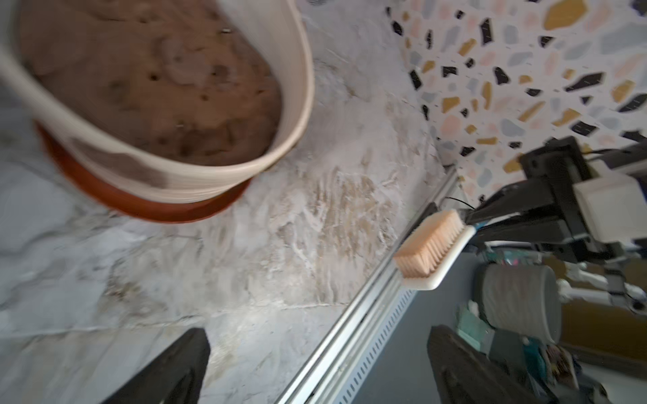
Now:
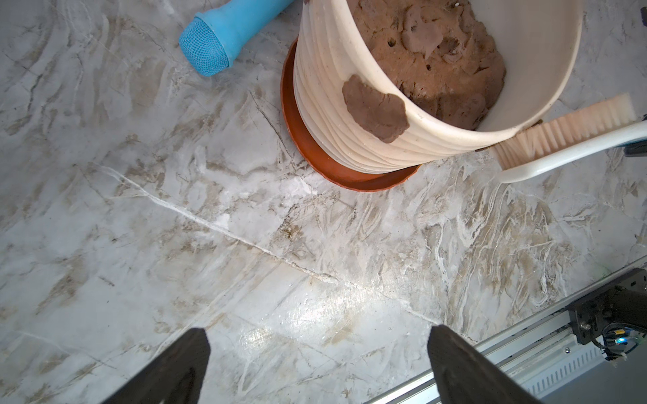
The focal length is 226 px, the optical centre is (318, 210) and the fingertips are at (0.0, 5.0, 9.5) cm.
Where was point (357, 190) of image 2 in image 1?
[192, 221]
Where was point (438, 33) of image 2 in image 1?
[206, 63]
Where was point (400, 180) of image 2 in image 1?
[238, 196]
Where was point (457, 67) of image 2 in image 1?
[236, 93]
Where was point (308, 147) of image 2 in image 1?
[110, 192]
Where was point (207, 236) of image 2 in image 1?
out of view
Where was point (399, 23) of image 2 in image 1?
[158, 55]
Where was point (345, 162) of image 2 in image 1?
[161, 200]
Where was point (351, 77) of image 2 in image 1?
[74, 140]
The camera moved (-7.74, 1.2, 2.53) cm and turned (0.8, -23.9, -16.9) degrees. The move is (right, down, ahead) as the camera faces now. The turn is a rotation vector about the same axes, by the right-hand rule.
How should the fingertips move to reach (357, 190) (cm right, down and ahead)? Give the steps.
In image 1: (192, 221)
Lens distortion: small
Without the rotation = (192, 221) rotated by (-0.8, 23.9, 16.9) degrees = (298, 203)
Disparity in x = 298 − 357 = -59 px
Pixels from centre = 298 − 318 = -20 px
Depth = (focal length × move right − pixels from centre × move ahead) ÷ disparity = (226 × (-7.74) − (-20) × 2.53) ÷ (-59) = (-1749.24 − (-50.6)) ÷ (-59) = -1698.64 ÷ (-59) = 28.8 cm
Right of the camera ≈ 4.9 cm
Down from the camera ≈ -2.3 cm
From the fingertips = (right, down, depth) − fingertips = (4.9, -2.3, 28.8) − (0.0, 5.0, 9.5) = (4.9, -7.3, 19.3) cm
Would closing now pinch that exact spot? no
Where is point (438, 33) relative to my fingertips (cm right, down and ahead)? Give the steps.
In image 1: (206, 63)
Lens distortion: small
Without the rotation = (206, 63) rotated by (-0.8, 23.9, 16.9) degrees = (349, 67)
Disparity in x = 349 − 438 = -89 px
Pixels from centre = 349 − 318 = 31 px
Depth = (focal length × move right − pixels from centre × move ahead) ÷ disparity = (226 × (-7.74) − 31 × 2.53) ÷ (-89) = (-1749.24 − 78.43) ÷ (-89) = -1827.67 ÷ (-89) = 20.5 cm
Right of the camera ≈ 10.8 cm
Down from the camera ≈ -15.0 cm
From the fingertips = (right, down, depth) − fingertips = (10.8, -15.0, 20.5) − (0.0, 5.0, 9.5) = (10.8, -20.0, 11.0) cm
Would closing now pinch that exact spot? no
